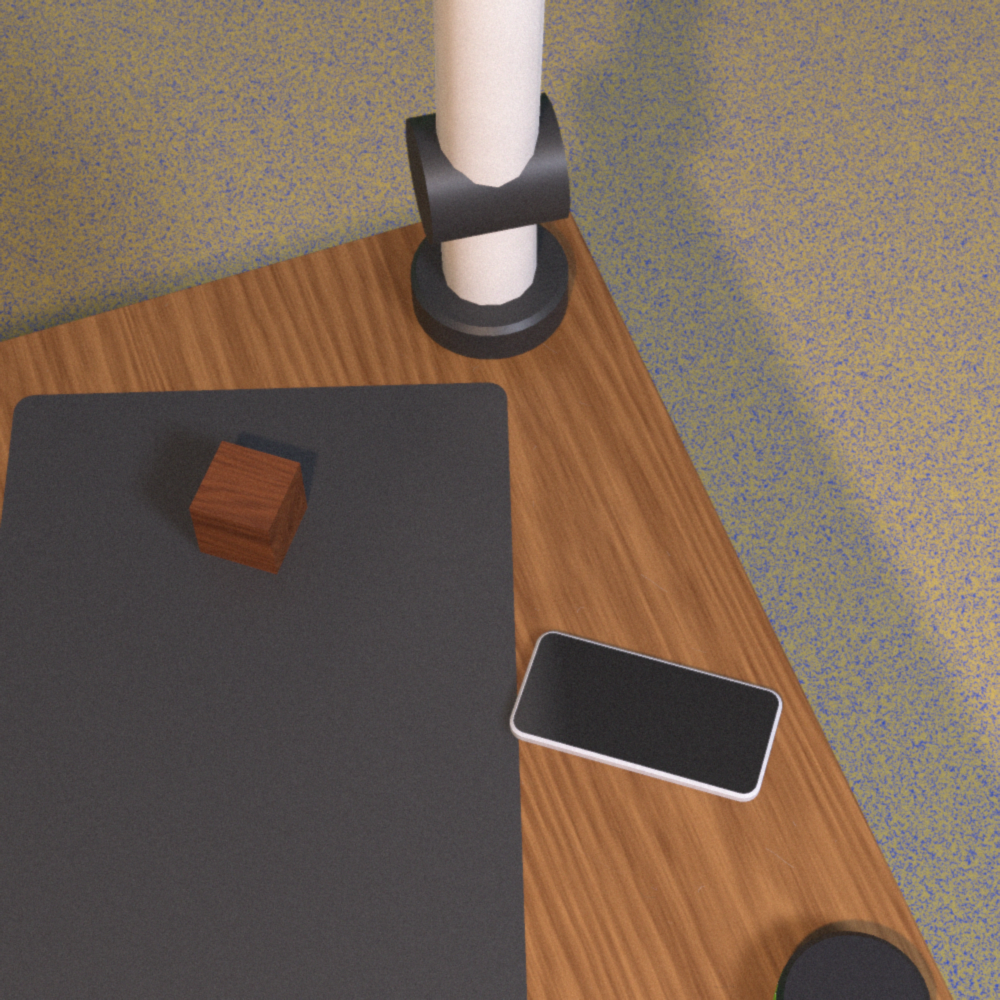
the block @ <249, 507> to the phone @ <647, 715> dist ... 0.27 metres
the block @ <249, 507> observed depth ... 1.32 metres
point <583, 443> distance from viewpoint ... 1.40 metres
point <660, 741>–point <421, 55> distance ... 1.59 metres
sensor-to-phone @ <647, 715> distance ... 1.29 metres
